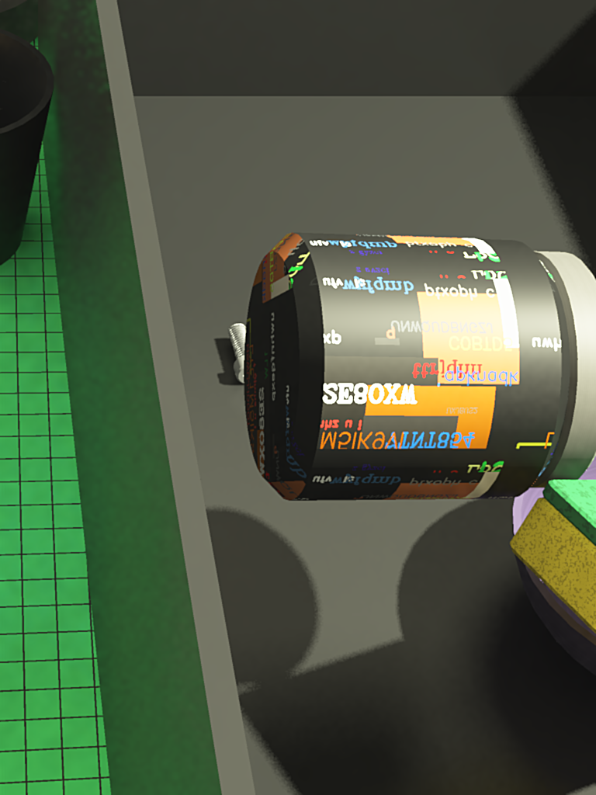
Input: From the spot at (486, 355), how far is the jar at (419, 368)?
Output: 22 mm.
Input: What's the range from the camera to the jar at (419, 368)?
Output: 476 mm.
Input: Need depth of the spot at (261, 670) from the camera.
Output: 583 mm.
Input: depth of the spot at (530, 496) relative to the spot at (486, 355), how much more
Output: 127 mm.
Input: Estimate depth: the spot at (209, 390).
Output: 681 mm.
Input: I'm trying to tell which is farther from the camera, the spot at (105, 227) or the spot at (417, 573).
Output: The spot at (417, 573).
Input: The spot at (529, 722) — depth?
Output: 581 mm.
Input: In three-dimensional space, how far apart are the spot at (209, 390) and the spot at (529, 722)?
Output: 198 mm.
